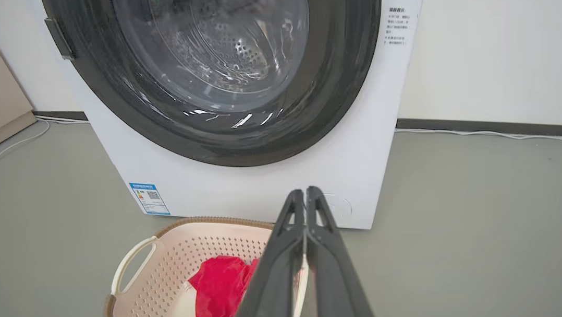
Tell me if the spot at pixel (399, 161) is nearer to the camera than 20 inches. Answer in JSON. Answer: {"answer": false}
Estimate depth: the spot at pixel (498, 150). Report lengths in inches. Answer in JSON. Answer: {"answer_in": 34.4}
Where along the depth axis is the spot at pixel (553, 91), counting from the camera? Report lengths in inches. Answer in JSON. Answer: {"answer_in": 32.8}
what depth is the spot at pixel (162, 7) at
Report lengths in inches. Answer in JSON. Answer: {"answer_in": 17.8}
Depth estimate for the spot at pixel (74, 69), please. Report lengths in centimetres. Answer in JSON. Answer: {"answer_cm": 50.7}
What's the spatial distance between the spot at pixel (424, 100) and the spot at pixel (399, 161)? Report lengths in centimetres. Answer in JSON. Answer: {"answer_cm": 28.0}
